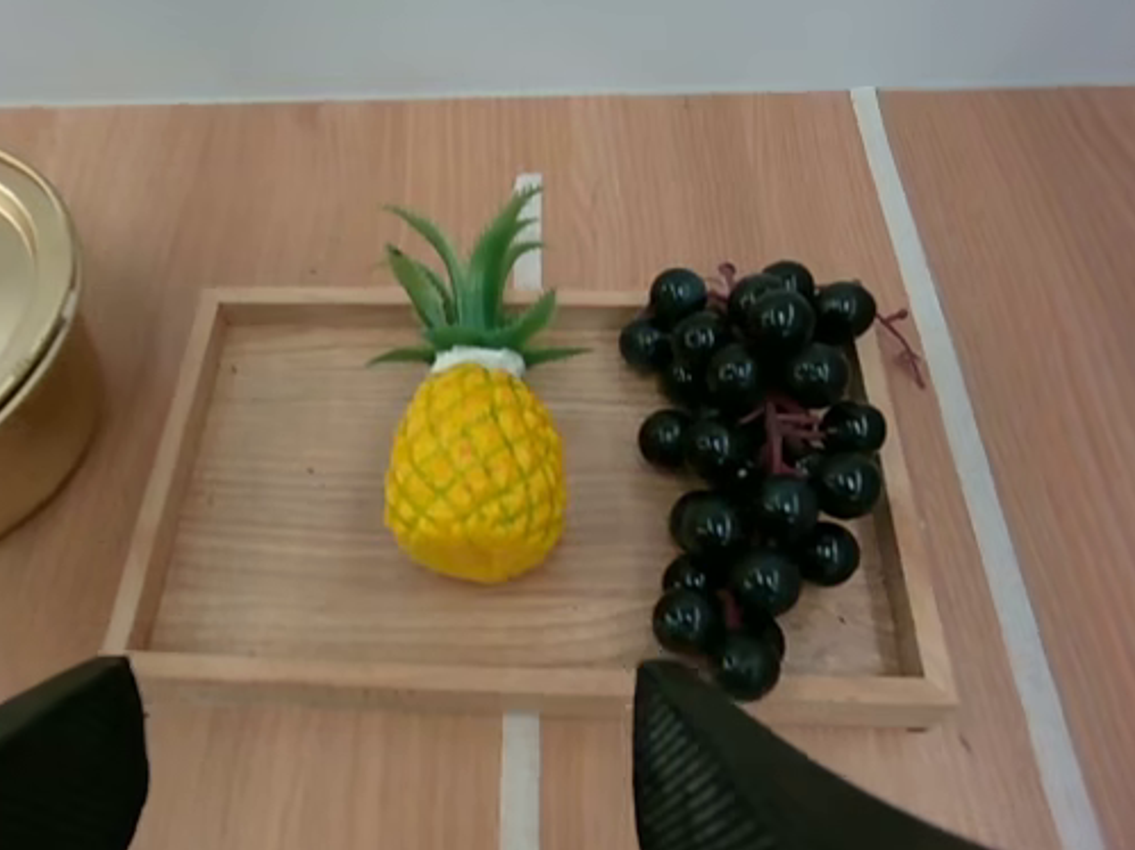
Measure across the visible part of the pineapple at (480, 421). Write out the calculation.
Real span ≈ 11.2 cm
Edges: (471, 250), (490, 583)
Span in the image = √((490 - 471)² + (583 - 250)²) = 334 px
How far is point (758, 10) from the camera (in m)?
0.399
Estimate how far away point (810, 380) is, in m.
0.273
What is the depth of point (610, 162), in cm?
41.4
